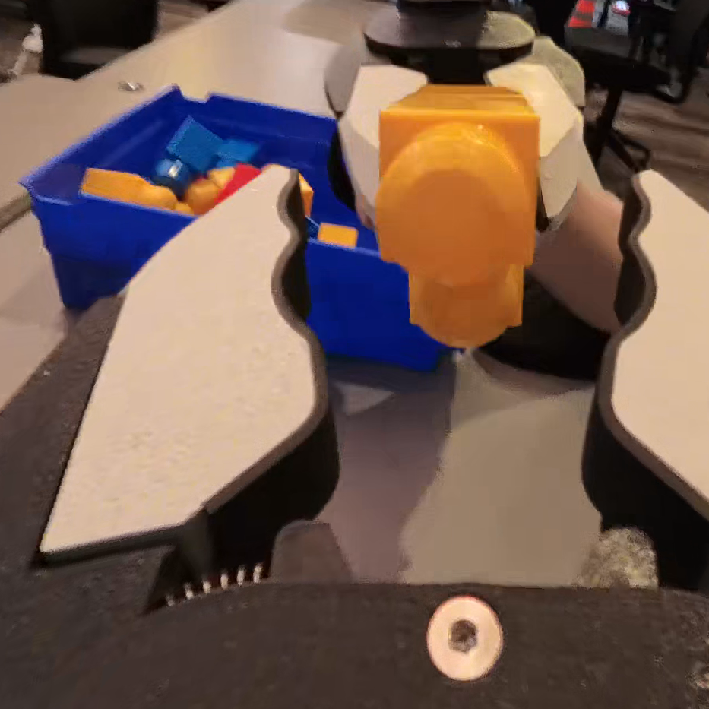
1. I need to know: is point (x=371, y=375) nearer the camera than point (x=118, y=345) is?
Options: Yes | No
No
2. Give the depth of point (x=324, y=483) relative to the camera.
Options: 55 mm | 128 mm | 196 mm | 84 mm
84 mm
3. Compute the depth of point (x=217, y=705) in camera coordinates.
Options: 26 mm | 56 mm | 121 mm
56 mm
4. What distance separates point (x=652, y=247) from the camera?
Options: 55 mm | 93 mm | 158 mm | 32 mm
93 mm
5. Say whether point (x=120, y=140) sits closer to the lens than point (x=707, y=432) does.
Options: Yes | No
No
